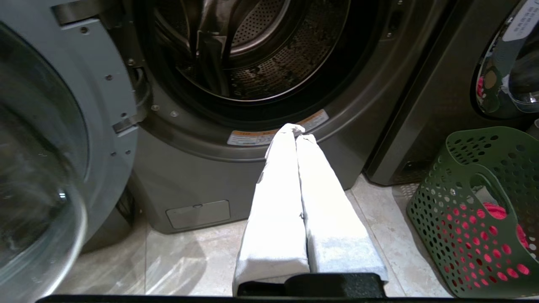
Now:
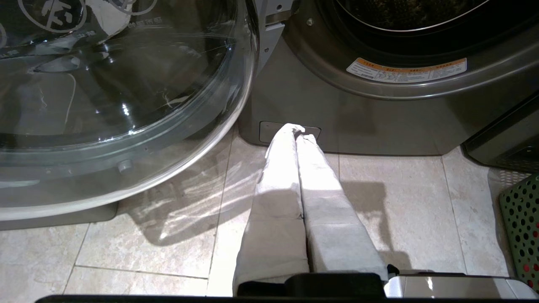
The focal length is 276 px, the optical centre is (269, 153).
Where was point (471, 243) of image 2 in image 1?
[399, 261]
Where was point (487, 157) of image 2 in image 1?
[386, 178]
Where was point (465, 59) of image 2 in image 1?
[322, 110]
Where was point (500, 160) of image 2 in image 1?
[396, 177]
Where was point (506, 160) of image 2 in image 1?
[401, 176]
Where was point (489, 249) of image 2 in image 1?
[415, 262]
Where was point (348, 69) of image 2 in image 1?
[229, 142]
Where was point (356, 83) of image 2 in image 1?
[242, 152]
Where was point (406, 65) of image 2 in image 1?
[278, 126]
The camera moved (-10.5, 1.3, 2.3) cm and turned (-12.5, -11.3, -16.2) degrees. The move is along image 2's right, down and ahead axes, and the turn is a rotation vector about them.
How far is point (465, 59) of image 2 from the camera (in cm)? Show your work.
In image 1: (322, 110)
Lens distortion: small
Without the rotation = (322, 110) rotated by (12.5, 11.3, 16.2) degrees = (406, 68)
Shift in x = 406 - 465 = -59 px
Pixels from centre = 406 - 269 = 137 px
Depth = (focal length × move right - pixels from centre × move ahead) / shift = (276 × (-10.5) - 137 × 2.3) / (-59) = (-2898 - 315.1) / (-59) = -3213.1 / (-59) = 54.5 cm
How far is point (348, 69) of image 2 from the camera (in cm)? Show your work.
In image 1: (229, 142)
Lens distortion: small
Without the rotation = (229, 142) rotated by (12.5, 11.3, 16.2) degrees = (296, 78)
Shift in x = 296 - 348 = -52 px
Pixels from centre = 296 - 269 = 27 px
Depth = (focal length × move right - pixels from centre × move ahead) / shift = (276 × (-10.5) - 27 × 2.3) / (-52) = (-2898 - 62.1) / (-52) = -2960.1 / (-52) = 56.9 cm
